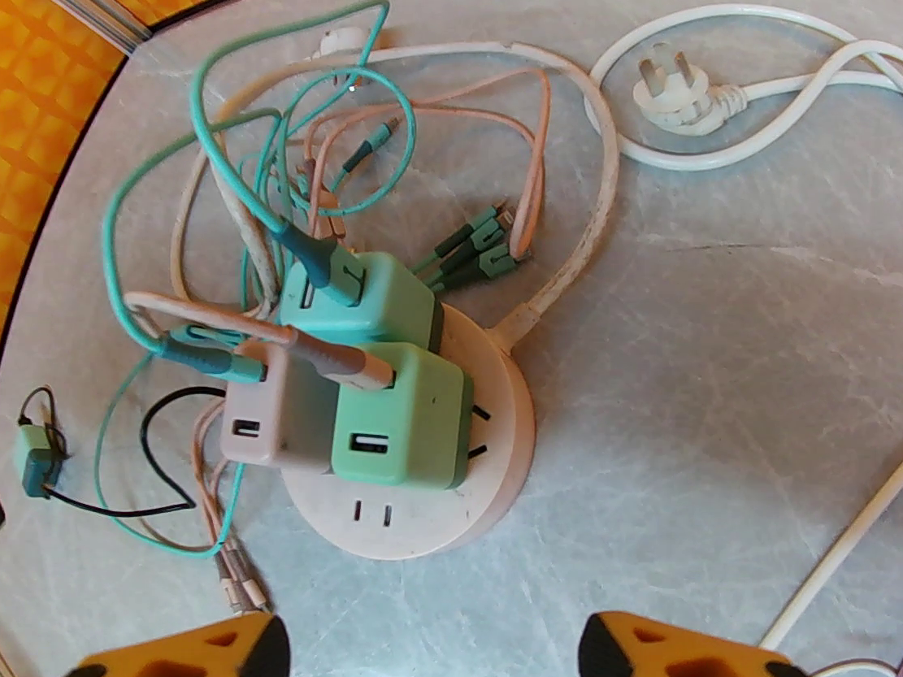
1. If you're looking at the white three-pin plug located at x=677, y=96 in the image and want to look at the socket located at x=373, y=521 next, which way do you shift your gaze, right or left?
Left.
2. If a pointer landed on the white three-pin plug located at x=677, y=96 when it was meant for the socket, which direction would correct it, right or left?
Left.
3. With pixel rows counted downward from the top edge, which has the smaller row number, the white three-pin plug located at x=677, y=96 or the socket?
The white three-pin plug.
